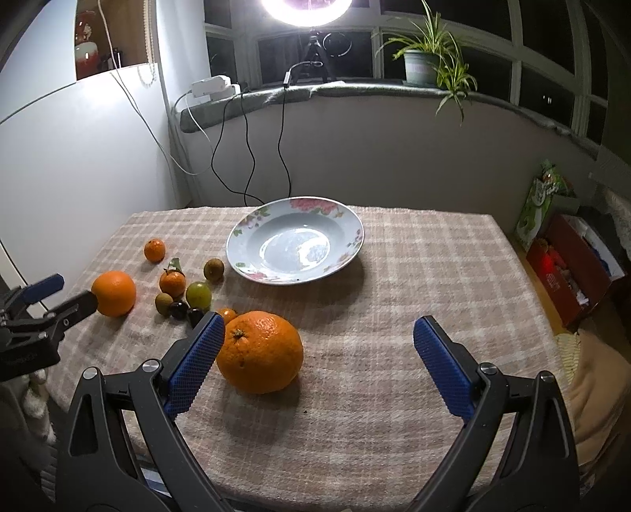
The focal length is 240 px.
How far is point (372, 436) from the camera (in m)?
0.151
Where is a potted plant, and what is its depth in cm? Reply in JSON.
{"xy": [426, 63], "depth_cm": 45.8}
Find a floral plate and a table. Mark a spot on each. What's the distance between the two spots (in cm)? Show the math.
Floral plate: at (252, 228), depth ~ 34.8 cm
Table: at (414, 275), depth ~ 28.8 cm
Difference in the image plane ~ 22.6 cm
Depth difference = 34.8 - 28.8 = 6.0 cm
Distance = sqrt(difference in the image plane**2 + depth difference**2) = sqrt(22.6**2 + 6.0**2) = 23.4 cm
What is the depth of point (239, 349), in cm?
16.7
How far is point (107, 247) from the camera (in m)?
0.393
